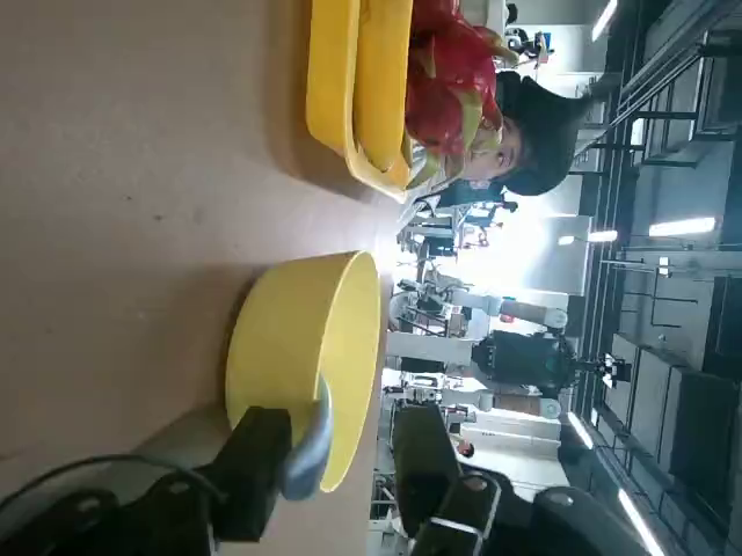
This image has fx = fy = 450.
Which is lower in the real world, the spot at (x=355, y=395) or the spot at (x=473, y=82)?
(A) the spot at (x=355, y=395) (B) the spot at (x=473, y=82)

A

